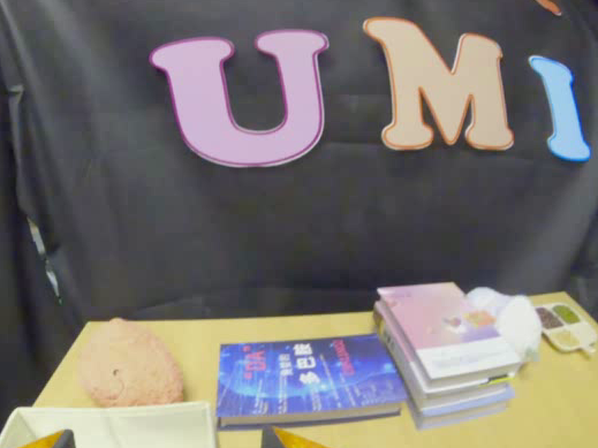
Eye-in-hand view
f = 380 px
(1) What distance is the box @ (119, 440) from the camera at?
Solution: 27.7 centimeters.
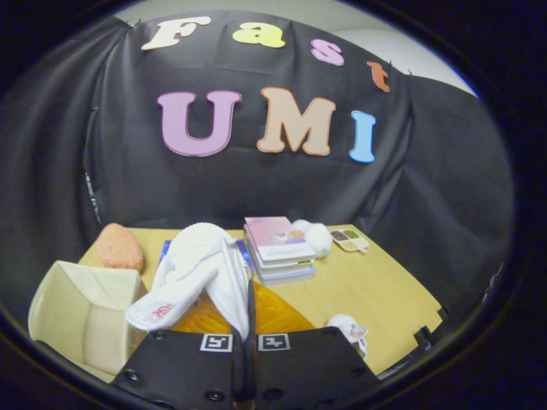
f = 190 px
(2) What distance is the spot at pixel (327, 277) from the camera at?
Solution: 53.2 centimeters.
